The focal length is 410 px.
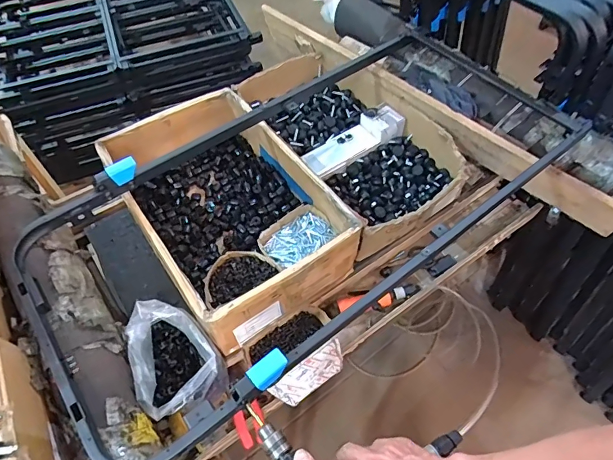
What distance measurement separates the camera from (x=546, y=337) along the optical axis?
147.6 centimetres

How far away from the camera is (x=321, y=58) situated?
1218mm

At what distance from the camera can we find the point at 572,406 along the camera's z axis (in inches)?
56.05

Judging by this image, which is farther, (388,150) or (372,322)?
(388,150)

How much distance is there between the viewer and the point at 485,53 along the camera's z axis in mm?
1637

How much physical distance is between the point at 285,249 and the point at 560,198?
626 mm

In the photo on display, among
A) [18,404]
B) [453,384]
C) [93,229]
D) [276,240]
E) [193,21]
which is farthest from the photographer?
[193,21]

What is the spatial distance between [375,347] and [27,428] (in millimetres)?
1157

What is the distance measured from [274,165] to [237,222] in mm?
170

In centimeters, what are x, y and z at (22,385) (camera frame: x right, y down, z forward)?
(-39.9, 21.9, 58.4)

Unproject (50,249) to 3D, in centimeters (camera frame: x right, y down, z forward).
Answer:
(-46.3, 3.5, 75.2)

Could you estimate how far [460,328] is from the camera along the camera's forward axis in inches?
59.05

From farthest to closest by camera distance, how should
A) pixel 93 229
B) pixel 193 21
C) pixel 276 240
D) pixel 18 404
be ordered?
pixel 193 21, pixel 93 229, pixel 276 240, pixel 18 404

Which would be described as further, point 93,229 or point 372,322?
point 93,229

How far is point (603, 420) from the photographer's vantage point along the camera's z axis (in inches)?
54.54

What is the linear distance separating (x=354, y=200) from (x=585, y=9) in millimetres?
648

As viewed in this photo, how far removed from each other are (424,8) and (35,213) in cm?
118.8

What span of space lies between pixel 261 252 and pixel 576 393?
125.6 cm

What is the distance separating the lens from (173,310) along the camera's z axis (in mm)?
728

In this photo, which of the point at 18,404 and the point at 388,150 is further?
the point at 388,150

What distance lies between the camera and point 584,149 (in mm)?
912

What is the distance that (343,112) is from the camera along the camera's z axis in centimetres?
117.3

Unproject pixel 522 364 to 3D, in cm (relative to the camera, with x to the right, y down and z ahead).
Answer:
(77.4, 48.2, 148.9)
